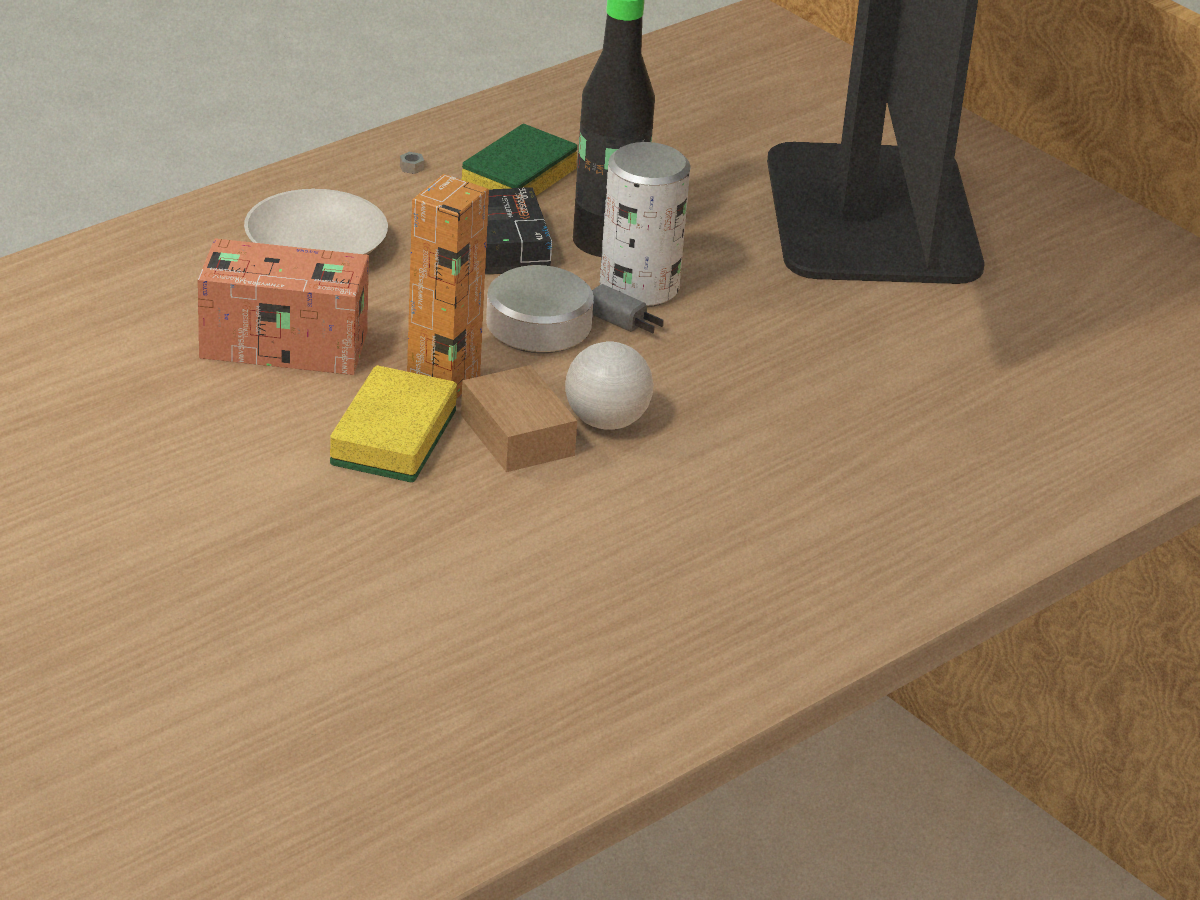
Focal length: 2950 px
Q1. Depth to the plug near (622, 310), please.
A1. 2.38 metres

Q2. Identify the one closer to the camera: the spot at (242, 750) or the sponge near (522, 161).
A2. the spot at (242, 750)

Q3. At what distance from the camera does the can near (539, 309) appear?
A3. 2.34 metres

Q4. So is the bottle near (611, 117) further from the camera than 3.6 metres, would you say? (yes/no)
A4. no

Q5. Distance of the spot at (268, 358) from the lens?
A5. 2.31 metres

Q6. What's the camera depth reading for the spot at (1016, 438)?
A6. 2.29 metres

